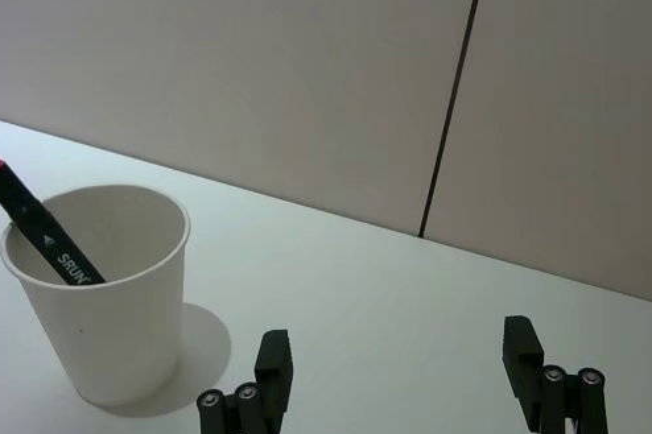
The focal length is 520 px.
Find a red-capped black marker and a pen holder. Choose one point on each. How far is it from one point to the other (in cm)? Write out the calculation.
Red-capped black marker: at (36, 223), depth ≈ 25.8 cm
Pen holder: at (99, 292), depth ≈ 24.2 cm
Difference across the image ≈ 5.1 cm
Depth difference = 25.8 − 24.2 = 1.6 cm
Distance = √(difference across the image² + depth difference²) = √(5.1² + 1.6²) = 5.3 cm
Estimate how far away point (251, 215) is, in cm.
48.4
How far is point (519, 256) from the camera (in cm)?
47.8
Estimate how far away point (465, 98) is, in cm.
41.4
